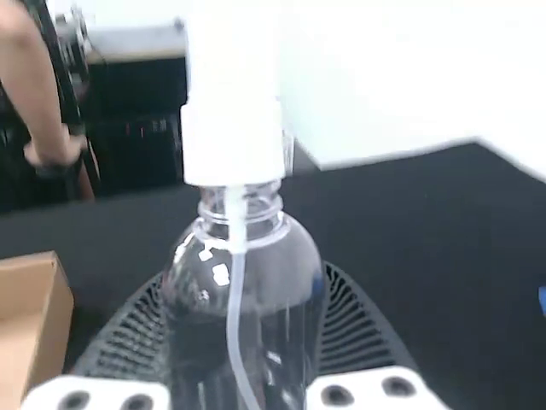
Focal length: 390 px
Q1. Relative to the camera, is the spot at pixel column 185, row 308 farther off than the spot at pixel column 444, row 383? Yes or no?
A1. no

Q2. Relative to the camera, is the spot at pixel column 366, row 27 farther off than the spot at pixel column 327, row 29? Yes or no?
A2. no

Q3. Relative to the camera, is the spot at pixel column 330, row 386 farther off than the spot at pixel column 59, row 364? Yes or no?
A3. no

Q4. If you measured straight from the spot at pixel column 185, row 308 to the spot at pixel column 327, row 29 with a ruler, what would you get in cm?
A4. 105.7

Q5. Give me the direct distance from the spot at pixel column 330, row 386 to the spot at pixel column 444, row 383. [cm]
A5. 21.8

